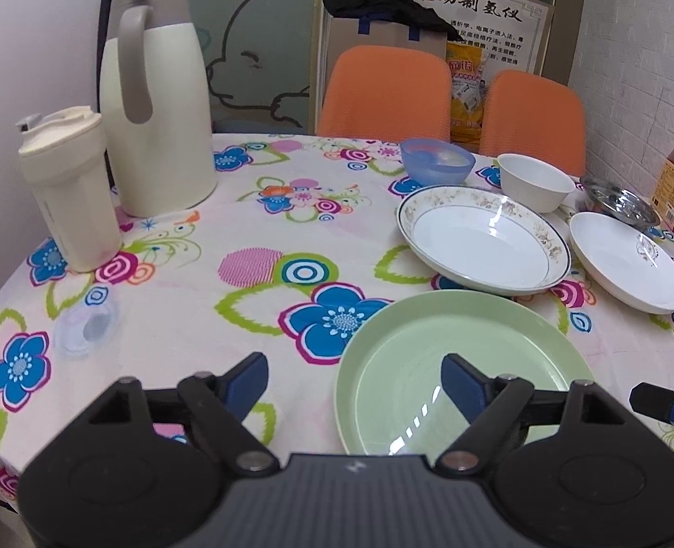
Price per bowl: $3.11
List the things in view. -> A thermos jug, a lidded cup, plates, bowls, a floral tablecloth, orange chairs and a black gripper.
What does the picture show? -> A black gripper is in front of a table with a floral cloth, set with plates, bowls, a cup and a jug, with orange chairs behind it.
Which is nearest the camera out of the spot at pixel (233, 189) and the pale green plate located at (395, 361)? -> pale green plate located at (395, 361)
the depth at the lidded tumbler located at (65, 186)? Measure in inches. -> 8.8
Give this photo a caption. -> Dishes on a flowery tablecloth, seen from behind a robotic gripper.
Depth to the cream thermos jug located at (156, 116), please. Measure in inches. -> 11.4
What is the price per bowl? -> $3.11
